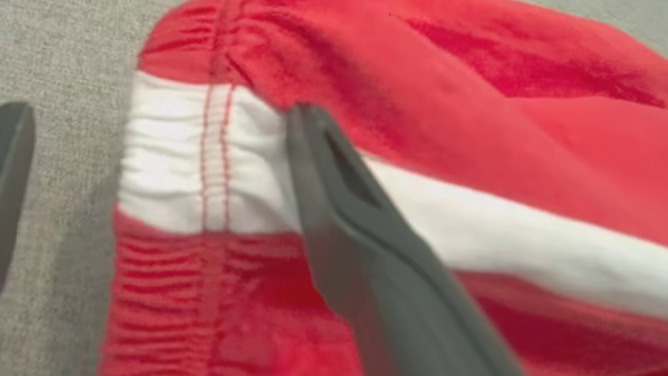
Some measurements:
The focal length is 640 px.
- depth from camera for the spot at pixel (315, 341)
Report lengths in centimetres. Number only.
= 11.9
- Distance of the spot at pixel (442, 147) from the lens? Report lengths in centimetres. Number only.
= 12.9
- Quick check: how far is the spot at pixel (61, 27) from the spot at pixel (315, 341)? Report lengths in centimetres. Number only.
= 11.3
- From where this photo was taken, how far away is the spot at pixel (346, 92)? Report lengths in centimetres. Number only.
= 12.4
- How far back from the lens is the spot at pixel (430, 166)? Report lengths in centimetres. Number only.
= 12.8
